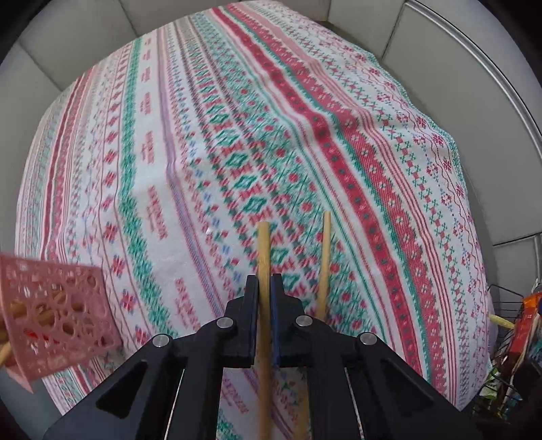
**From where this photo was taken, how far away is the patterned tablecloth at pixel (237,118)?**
6.2 inches

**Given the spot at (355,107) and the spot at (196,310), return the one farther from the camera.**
The spot at (355,107)

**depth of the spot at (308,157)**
5.7 inches

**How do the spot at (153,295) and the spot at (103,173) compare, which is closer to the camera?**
The spot at (153,295)

